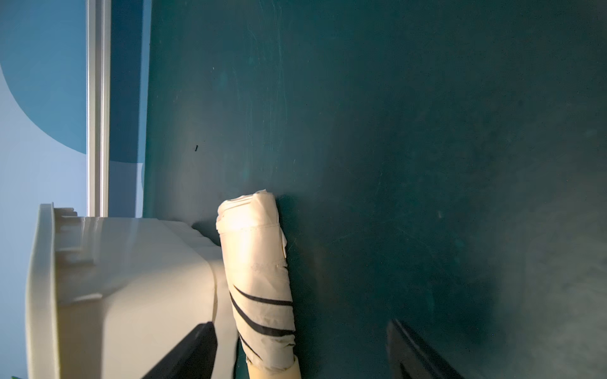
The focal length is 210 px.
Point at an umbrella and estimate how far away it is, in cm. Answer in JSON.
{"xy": [259, 279], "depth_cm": 15.8}
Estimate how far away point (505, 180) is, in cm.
9.5
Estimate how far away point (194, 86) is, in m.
0.297
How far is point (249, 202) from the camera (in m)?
0.163
